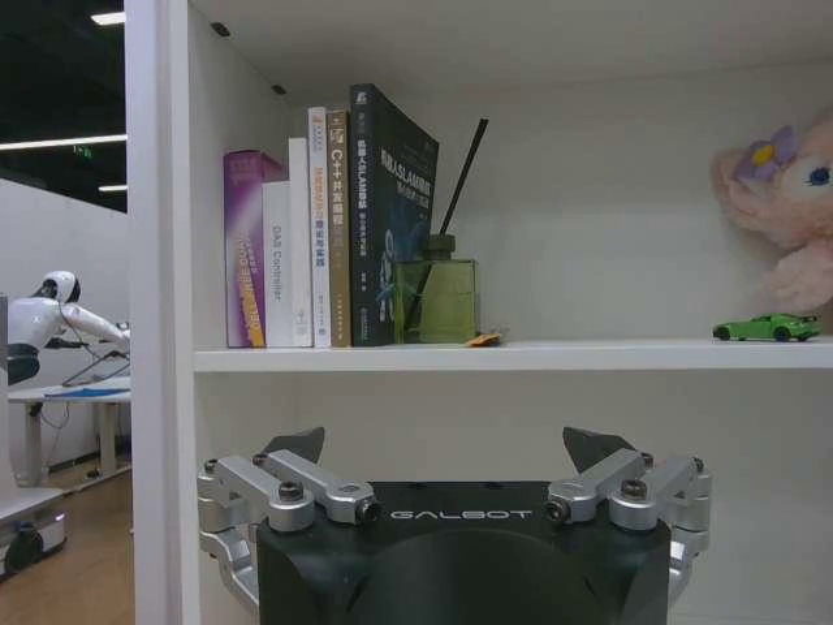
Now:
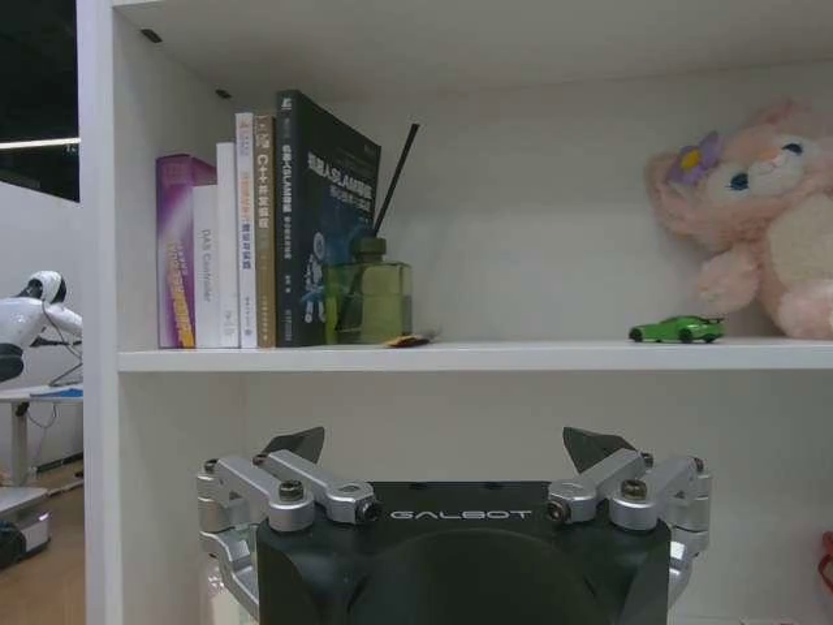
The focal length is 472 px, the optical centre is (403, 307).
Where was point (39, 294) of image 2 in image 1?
[54, 295]
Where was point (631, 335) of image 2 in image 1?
[716, 333]
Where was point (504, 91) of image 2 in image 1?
[565, 87]
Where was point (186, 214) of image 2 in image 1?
[256, 211]
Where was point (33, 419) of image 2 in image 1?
[46, 420]
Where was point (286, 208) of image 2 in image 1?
[362, 205]
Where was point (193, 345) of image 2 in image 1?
[263, 345]
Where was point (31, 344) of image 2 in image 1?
[47, 344]
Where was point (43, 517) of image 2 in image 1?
[59, 517]
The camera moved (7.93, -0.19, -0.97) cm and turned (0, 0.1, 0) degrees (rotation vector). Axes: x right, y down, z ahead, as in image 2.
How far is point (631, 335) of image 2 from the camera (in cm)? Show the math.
Match in image 1: (716, 333)
Lens distortion: small
Corrected for the turn = (716, 333) rotated by (0, -0.1, 0) degrees = (715, 333)
Parallax in x = 715 − 631 = 84 px
Pixels from centre = 715 − 403 = 312 px
Depth = (focal length × move right − pixels from centre × move ahead) / parallax = (472 × 7.93 − 312 × (-0.97)) / 84 = (3742.96 − (-302.64)) / 84 = 4045.6 / 84 = 48.2 cm
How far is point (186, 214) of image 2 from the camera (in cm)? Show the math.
Match in image 1: (256, 211)
Lens distortion: small
Corrected for the turn = (256, 211) rotated by (0, -0.1, 0) degrees = (255, 211)
Parallax in x = 255 − 186 = 69 px
Pixels from centre = 255 − 403 = -148 px
Depth = (focal length × move right − pixels from centre × move ahead) / parallax = (472 × 7.93 − (-148) × (-0.97)) / 69 = (3742.96 − 143.56) / 69 = 3599.4 / 69 = 52.2 cm
